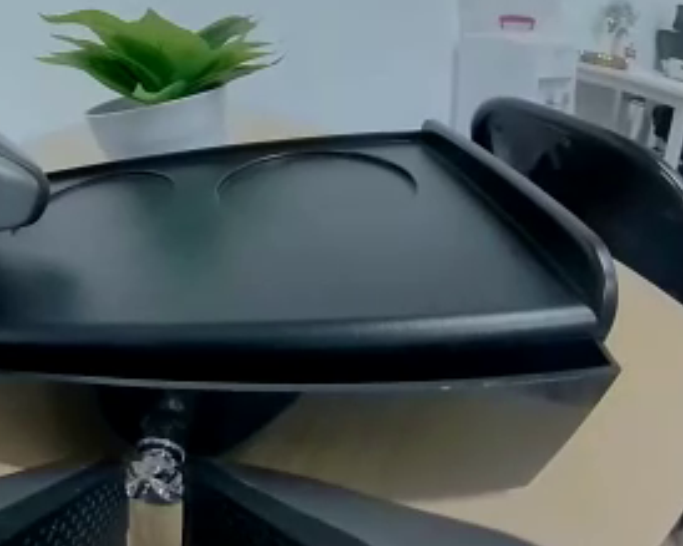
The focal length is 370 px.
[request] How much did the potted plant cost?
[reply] Can't tell from a photo.
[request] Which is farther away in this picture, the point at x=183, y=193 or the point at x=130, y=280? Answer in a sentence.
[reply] My answer is the point at x=183, y=193.
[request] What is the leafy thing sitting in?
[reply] The leafy green plant is in a pale, round pot.
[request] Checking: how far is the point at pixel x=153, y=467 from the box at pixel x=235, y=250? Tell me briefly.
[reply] Straight line: 7.0cm.
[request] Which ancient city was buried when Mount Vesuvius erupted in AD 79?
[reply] Pompeii
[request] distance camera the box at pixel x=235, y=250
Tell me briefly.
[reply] Depth: 11.7cm.
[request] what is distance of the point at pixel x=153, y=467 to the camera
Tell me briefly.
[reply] 8.7cm, roughly.
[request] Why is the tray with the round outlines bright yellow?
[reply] It isn't yellow; it's black.
